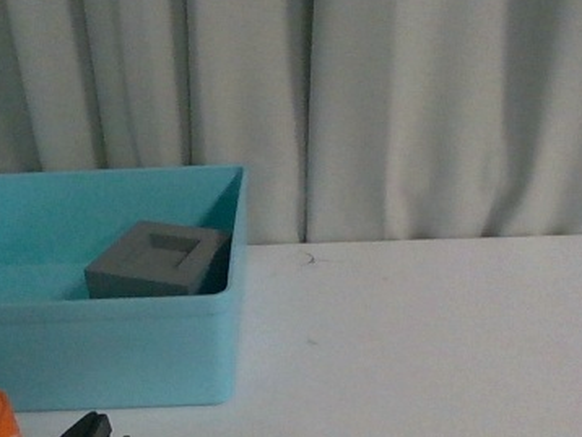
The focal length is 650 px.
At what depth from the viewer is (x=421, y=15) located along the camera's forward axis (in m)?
0.58

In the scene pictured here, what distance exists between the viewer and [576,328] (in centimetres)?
55.2

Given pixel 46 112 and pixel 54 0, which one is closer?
pixel 54 0

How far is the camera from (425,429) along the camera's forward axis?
1.476 feet

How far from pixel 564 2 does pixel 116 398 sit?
499 mm

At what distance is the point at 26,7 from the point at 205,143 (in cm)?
19.1

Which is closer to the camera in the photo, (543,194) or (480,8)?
(480,8)

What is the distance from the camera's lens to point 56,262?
0.67 m

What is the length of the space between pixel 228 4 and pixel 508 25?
0.829 ft

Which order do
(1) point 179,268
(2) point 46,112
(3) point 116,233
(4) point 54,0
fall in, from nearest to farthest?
(1) point 179,268
(4) point 54,0
(2) point 46,112
(3) point 116,233

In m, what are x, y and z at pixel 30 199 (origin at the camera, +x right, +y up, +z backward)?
(-0.256, 0.019, -0.639)

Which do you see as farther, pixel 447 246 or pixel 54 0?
pixel 447 246

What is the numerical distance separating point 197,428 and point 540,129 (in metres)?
0.43

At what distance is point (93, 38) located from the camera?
1.908 ft

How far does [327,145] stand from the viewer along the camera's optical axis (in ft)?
2.10

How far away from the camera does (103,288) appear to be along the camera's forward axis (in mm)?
495

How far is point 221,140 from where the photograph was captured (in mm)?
634

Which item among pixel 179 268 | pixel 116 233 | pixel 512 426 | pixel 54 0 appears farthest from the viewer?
pixel 116 233

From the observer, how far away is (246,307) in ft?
1.95

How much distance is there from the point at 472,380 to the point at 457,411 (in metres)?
0.04

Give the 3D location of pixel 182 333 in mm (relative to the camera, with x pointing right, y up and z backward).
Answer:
(-74, -79, -436)

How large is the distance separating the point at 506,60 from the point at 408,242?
20.5 cm

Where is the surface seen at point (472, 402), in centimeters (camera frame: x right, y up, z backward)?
(13.6, -13.7, -47.4)
